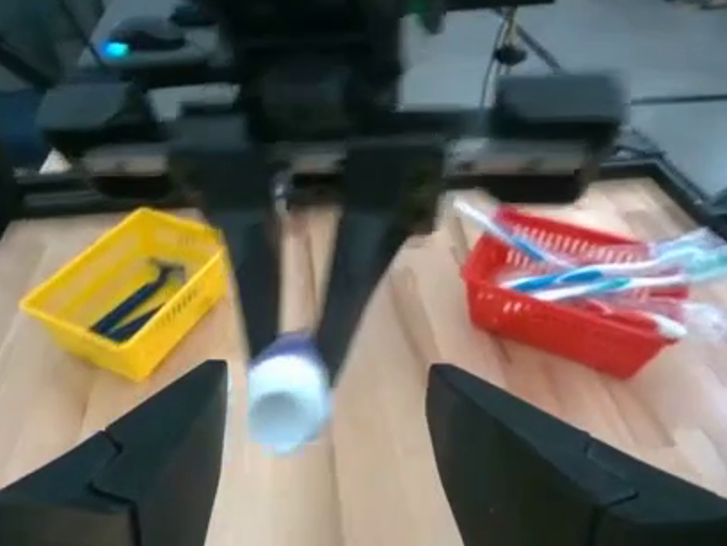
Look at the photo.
The move that takes the tool tip to the cap at (287, 397), in its own frame, is 0.010 metres left, 0.010 metres down and 0.012 metres forward.
